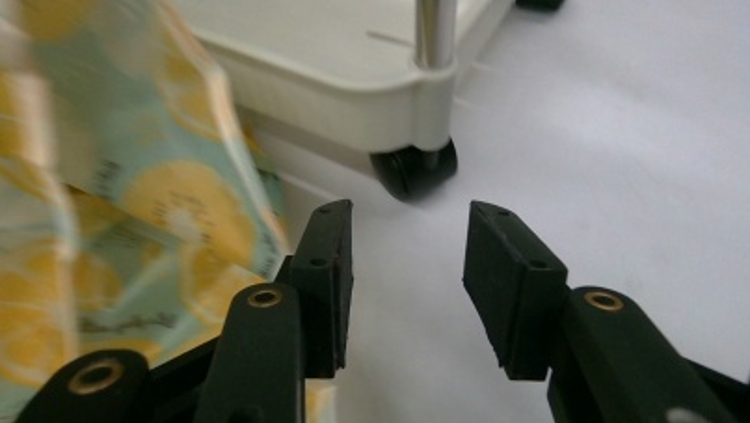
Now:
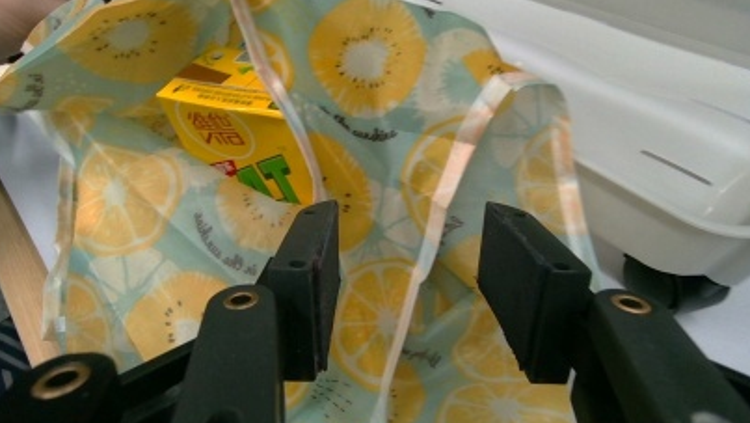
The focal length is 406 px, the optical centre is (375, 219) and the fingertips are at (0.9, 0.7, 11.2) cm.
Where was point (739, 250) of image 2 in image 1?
[412, 103]
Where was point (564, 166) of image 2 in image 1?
[198, 55]
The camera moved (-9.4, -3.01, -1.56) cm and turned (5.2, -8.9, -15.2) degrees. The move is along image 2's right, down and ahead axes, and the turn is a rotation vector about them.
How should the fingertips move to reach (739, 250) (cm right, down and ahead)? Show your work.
Same point in image 1: (412, 103)
Lens distortion: small
With the camera's turn undone = (412, 103) rotated by (-5.2, 8.9, 15.2) degrees = (500, 161)
Parallax in x = 500 − 739 = -239 px
Pixels from centre = 500 − 375 = 125 px
Depth = (focal length × move right − pixels from centre × move ahead) ÷ parallax = (406 × (-9.4) − 125 × (-1.56)) ÷ (-239) = (-3816.4 − (-195)) ÷ (-239) = -3621.4 ÷ (-239) = 15.2 cm
Right of the camera ≈ 13.8 cm
Down from the camera ≈ 1.2 cm
Offset = (right, down, depth) − fingertips = (13.8, 1.2, 15.2) − (0.9, 0.7, 11.2) = (12.9, 0.5, 4.0) cm
Is that point where the fingertips would close? no
